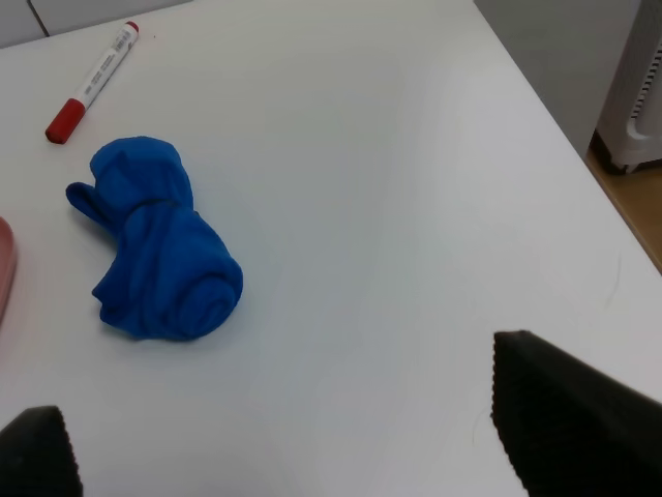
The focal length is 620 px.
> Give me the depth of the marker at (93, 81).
0.537 m
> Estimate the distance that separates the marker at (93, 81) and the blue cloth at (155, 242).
0.252 m
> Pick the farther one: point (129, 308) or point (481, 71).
point (481, 71)
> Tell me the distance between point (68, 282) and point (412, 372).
0.228 m
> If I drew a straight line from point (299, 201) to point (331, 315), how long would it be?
0.099 m
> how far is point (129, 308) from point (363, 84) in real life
0.265 m
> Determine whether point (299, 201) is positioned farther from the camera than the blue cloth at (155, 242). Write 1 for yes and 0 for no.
1
